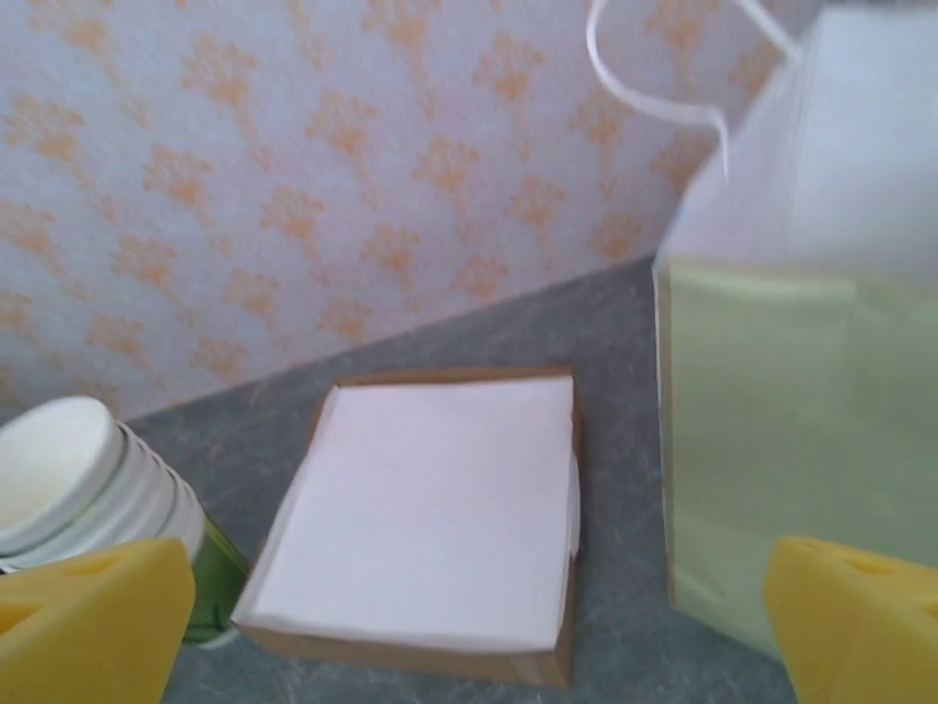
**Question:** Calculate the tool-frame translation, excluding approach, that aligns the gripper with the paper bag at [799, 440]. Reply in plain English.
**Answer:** The gripper should go 11.2 centimeters right and 4.2 centimeters down.

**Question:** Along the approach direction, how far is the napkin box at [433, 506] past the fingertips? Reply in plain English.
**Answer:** 23.7 centimeters in the pointing direction.

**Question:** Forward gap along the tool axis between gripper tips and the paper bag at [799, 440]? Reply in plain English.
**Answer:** Approximately 9.4 centimeters.

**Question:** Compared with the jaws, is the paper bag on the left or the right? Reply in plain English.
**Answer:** Right, that's it.

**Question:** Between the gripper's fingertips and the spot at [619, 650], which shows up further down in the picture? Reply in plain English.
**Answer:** The spot at [619, 650] is further down in the picture.

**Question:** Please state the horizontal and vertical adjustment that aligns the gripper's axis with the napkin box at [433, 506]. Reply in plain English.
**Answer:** Go 2.9 centimeters left and 19.7 centimeters down.

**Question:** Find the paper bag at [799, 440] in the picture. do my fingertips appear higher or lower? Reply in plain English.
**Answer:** In the picture, the fingertips appear lower than the paper bag at [799, 440].

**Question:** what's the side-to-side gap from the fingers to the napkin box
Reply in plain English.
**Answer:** Around 2.9 centimeters left.

